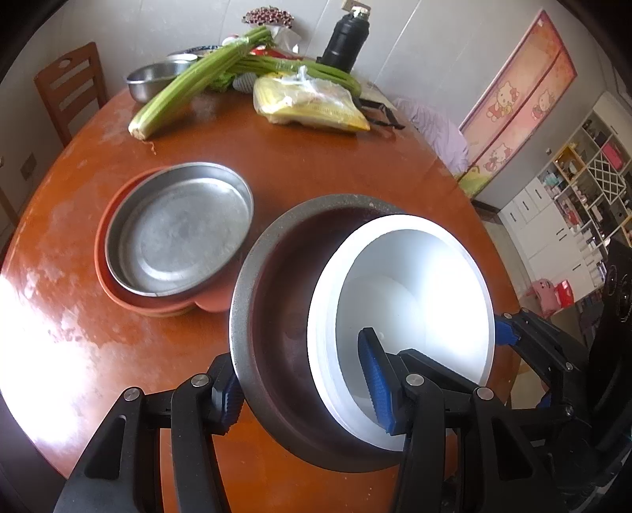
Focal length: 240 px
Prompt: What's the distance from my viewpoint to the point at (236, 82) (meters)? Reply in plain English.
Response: That's 0.384 meters.

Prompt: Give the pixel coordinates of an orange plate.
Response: (114, 284)

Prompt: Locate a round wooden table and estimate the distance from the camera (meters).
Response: (300, 165), 0.323 meters

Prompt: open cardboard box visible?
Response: no

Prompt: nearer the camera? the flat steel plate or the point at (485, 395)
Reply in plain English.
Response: Going with the point at (485, 395).

